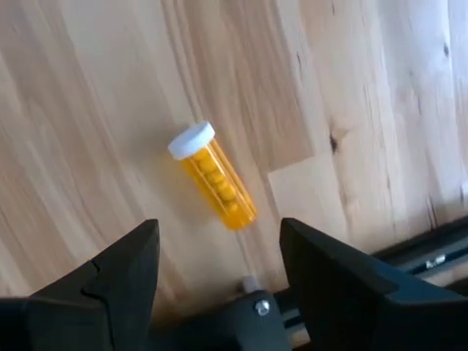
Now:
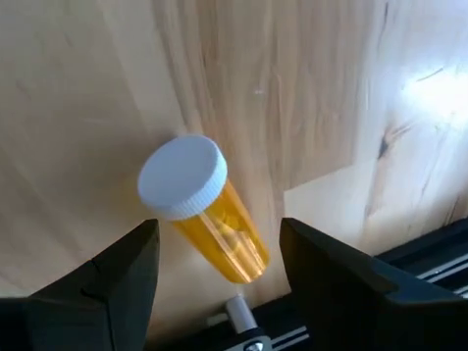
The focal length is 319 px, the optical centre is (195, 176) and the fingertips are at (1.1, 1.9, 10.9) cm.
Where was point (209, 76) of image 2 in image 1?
[202, 78]
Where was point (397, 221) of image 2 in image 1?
[378, 215]
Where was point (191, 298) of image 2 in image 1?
[211, 269]
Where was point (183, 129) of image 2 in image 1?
[193, 120]
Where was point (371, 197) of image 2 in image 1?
[341, 187]
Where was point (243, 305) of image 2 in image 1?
[254, 279]
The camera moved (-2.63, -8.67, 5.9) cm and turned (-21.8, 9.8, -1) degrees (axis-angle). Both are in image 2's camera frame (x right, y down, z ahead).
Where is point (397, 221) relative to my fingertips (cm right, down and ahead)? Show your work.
In image 1: (378, 215)
Lens distortion: small
Corrected for the turn = (378, 215) rotated by (21.8, -9.8, 1) degrees = (315, 96)
Disparity in y = 96 - 221 = -125 px
Pixels from centre = 96 - 176 = -80 px
Depth = (focal length * move down - pixels from centre * move ahead) / disparity = (319 * (-8.67) - (-80) * 5.9) / (-125) = (-2765.73 - (-472)) / (-125) = -2293.73 / (-125) = 18.3 cm
Right of the camera = (x - centre x) * depth / focal length = (397 - 195) * 18.3 / 319 = 11.6 cm
Down from the camera = (y - centre y) * depth / focal length = (221 - 176) * 18.3 / 319 = 2.6 cm
Offset = (right, down, depth) - fingertips = (11.6, 2.6, 18.3) - (1.1, 1.9, 10.9) = (10.5, 0.7, 7.4) cm
Between the fingers? no
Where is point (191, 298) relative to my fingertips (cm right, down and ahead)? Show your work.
In image 1: (211, 269)
Lens distortion: small
Corrected for the turn = (211, 269) rotated by (21.8, -9.8, 1) degrees = (155, 145)
Disparity in y = 145 - 298 = -153 px
Pixels from centre = 145 - 176 = -31 px
Depth = (focal length * move down - pixels from centre * move ahead) / disparity = (319 * (-8.67) - (-31) * 5.9) / (-153) = (-2765.73 - (-182.9)) / (-153) = -2582.83 / (-153) = 16.9 cm
Right of the camera = (x - centre x) * depth / focal length = (191 - 195) * 16.9 / 319 = -0.2 cm
Down from the camera = (y - centre y) * depth / focal length = (298 - 176) * 16.9 / 319 = 6.5 cm
Offset = (right, down, depth) - fingertips = (-0.2, 6.5, 16.9) - (1.1, 1.9, 10.9) = (-1.3, 4.6, 6.0) cm
Between the fingers? no
